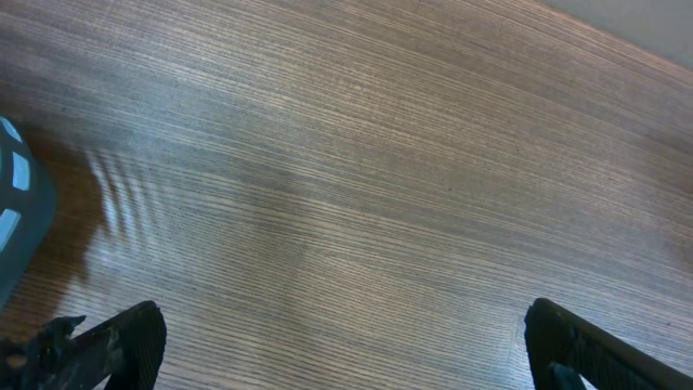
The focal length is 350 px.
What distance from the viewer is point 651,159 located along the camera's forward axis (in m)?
0.314

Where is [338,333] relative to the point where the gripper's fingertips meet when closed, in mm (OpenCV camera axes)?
(-4, 56, 134)

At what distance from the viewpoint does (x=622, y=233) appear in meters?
0.291

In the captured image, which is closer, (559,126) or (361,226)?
(361,226)

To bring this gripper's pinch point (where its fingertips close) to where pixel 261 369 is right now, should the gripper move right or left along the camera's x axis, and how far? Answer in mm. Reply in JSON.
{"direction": "left", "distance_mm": 51}

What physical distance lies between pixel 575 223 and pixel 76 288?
357mm

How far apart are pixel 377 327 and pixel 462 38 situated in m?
0.248

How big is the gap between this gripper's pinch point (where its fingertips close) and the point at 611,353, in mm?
59

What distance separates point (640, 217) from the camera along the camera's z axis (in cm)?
29.8

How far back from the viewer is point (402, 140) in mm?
270

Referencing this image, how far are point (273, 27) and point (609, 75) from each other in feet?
1.014

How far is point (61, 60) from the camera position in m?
0.234

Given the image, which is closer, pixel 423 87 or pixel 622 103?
pixel 423 87

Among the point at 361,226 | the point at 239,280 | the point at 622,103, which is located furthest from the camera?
the point at 622,103

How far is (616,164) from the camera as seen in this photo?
30.5 centimetres

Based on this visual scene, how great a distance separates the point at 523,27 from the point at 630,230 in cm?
20.0

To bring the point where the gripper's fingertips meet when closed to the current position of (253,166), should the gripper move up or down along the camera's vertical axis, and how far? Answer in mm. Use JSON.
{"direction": "up", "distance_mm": 54}

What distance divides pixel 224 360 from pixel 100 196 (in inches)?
5.08

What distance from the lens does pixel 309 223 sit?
24.2cm

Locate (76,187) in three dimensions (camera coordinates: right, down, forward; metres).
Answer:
(-0.170, -0.005, 0.219)

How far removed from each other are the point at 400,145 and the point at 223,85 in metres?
0.137

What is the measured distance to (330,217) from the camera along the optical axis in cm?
24.6

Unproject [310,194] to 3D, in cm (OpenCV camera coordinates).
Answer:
(-2.5, -0.1, 24.7)

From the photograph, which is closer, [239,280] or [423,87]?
[239,280]

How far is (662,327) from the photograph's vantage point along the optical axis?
0.913 feet

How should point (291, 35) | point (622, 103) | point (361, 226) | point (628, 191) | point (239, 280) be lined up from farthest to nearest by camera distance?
1. point (622, 103)
2. point (628, 191)
3. point (291, 35)
4. point (361, 226)
5. point (239, 280)

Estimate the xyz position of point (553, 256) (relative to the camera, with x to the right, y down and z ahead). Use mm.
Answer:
(162, 47, 273)
